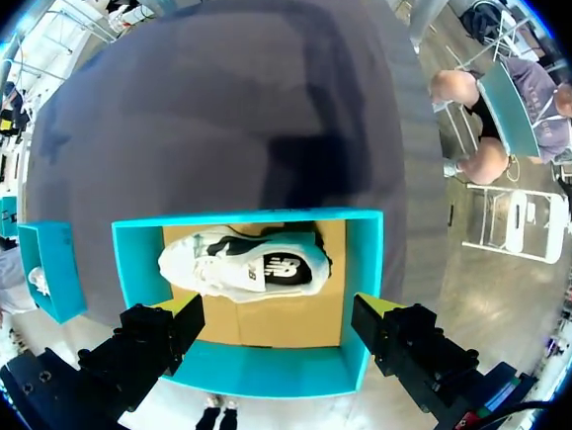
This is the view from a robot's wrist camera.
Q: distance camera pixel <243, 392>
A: about 249 millimetres
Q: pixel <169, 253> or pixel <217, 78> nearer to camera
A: pixel <169, 253>
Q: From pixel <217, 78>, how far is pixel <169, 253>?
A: about 355 millimetres
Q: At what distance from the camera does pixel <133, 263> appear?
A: about 274 millimetres
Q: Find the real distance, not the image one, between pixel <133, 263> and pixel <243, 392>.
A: about 285 millimetres
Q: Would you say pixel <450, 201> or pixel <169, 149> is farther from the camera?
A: pixel <450, 201>
